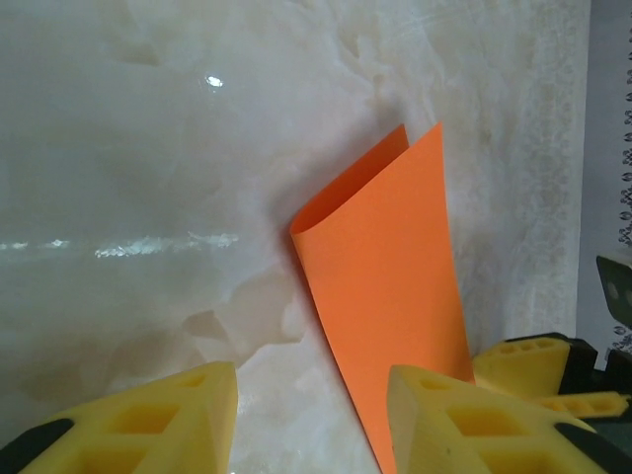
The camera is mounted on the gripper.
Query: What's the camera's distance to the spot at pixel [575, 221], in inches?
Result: 20.2 inches.
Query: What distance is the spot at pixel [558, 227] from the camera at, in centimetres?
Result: 43.8 centimetres.
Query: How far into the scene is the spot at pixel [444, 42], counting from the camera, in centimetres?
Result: 20.7 centimetres.
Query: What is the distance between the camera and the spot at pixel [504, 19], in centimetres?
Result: 27.4 centimetres.
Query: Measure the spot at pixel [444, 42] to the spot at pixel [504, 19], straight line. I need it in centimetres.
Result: 10.8 centimetres.
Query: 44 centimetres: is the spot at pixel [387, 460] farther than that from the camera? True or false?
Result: False.
